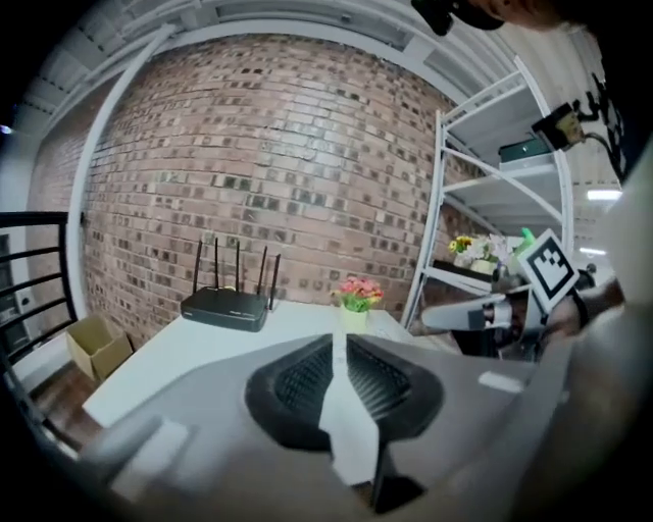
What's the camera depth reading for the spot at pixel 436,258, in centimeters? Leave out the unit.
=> 76.0
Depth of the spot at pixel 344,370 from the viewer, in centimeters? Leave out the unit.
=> 30.6
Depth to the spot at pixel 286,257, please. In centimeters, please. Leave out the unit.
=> 60.7
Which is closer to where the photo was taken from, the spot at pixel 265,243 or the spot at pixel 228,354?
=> spot at pixel 228,354
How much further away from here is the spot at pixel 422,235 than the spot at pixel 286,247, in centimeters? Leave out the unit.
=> 11.8
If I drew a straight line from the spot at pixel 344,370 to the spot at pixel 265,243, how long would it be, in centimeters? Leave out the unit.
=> 51.3
